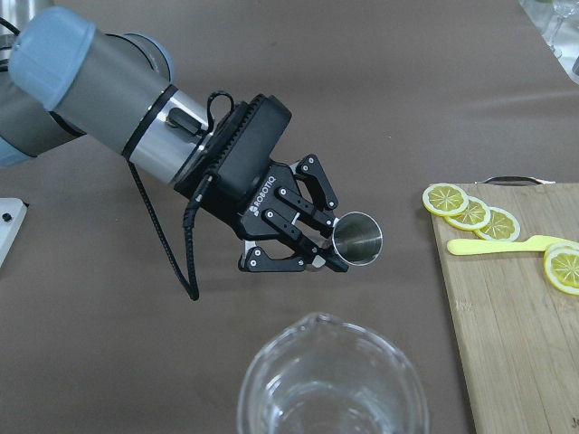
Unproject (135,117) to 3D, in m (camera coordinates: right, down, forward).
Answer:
(-0.118, -0.074, 0.318)

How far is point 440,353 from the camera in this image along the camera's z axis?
456 mm

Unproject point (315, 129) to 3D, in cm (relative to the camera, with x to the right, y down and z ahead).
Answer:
(4.1, -14.2, 68.9)

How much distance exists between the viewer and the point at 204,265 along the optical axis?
1.765 feet

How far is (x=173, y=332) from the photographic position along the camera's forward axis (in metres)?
0.484

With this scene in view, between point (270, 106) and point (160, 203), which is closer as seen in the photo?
point (270, 106)

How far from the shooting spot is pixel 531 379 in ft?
1.374

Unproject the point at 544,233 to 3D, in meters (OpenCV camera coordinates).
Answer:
(0.318, 0.023, 0.523)

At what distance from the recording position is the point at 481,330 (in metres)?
0.452

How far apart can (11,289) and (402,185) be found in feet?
1.766

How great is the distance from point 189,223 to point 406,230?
33.1 cm

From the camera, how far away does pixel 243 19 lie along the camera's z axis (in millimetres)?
922

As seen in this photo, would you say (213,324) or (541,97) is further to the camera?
(541,97)

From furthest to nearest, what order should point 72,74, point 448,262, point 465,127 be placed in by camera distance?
point 465,127 → point 448,262 → point 72,74

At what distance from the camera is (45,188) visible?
634 mm

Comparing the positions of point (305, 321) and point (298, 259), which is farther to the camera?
point (305, 321)

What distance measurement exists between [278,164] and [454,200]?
0.951 feet

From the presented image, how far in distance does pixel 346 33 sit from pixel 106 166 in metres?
0.548

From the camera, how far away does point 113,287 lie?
0.524 m

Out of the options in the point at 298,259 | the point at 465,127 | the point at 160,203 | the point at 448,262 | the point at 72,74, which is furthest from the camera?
the point at 465,127

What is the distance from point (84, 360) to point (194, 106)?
0.321 meters

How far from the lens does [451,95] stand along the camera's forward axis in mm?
727

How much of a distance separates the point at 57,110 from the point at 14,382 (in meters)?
0.324
